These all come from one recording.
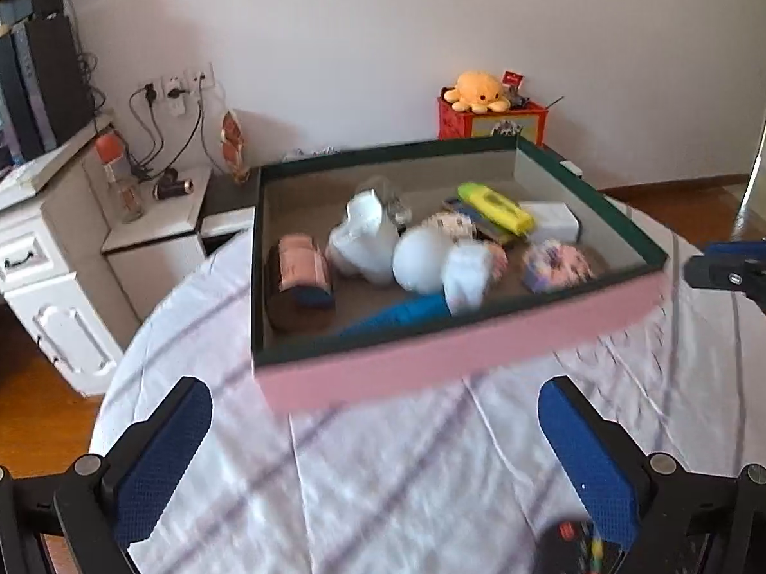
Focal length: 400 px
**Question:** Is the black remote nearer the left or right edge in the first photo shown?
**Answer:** right

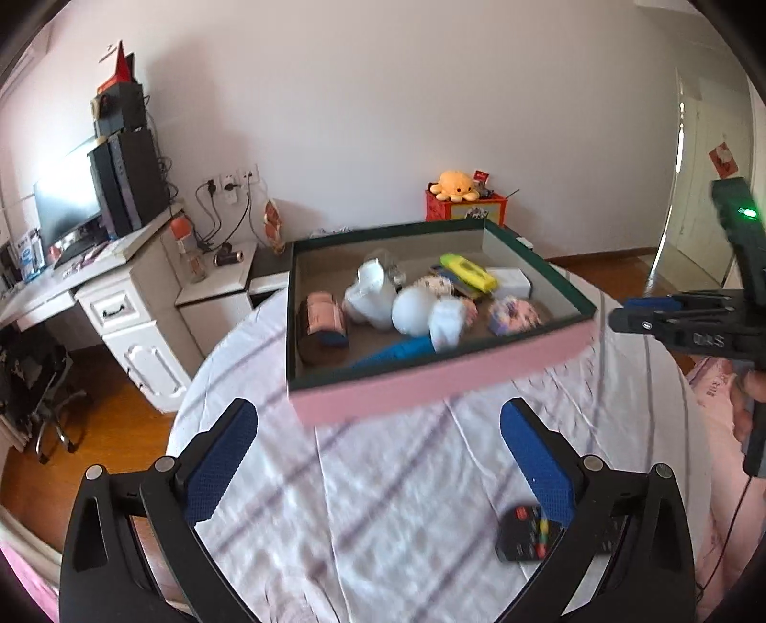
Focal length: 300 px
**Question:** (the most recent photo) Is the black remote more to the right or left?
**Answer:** right

